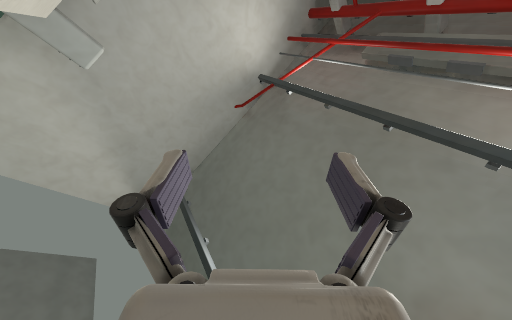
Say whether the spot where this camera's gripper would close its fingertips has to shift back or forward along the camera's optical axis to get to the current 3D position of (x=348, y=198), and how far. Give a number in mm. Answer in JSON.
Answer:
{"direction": "back", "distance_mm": 28}

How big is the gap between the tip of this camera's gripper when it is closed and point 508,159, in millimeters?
3814

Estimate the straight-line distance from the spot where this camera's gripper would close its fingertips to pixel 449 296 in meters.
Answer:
3.850

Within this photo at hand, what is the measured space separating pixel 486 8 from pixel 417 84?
1395mm

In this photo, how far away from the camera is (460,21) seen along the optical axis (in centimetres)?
422.8

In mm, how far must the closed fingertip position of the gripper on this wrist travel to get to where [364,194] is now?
66

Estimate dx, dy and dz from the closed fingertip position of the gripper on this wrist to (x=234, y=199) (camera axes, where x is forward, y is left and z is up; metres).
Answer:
(5.088, 0.576, -1.050)

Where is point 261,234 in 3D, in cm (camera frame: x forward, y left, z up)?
(432.1, -12.1, -164.3)

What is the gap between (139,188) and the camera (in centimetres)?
609.6

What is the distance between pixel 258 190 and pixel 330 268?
2.279m

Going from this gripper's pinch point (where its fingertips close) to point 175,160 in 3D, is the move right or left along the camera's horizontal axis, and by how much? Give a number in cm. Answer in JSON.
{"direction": "left", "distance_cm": 5.1}

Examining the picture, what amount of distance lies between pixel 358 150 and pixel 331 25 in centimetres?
507.9

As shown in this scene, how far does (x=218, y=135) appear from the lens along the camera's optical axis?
6.690 meters

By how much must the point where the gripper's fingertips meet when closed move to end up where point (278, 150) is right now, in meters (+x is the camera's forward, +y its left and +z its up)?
(5.090, -0.597, 0.257)

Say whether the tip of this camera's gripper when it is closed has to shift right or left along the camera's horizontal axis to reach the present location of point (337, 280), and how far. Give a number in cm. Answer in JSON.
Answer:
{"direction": "right", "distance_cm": 2.4}

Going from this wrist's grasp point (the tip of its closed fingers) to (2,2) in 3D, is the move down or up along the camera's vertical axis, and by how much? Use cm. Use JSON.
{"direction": "up", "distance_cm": 62.0}

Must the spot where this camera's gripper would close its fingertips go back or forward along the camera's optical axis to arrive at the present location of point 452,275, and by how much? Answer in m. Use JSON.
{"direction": "forward", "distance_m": 2.445}

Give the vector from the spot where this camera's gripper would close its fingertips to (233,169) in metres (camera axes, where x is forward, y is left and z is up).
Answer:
(5.669, 0.669, -0.278)

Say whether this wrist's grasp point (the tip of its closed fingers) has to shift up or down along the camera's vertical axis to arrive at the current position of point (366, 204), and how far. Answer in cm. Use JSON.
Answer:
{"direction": "down", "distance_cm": 1.8}

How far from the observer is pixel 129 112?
4.987m
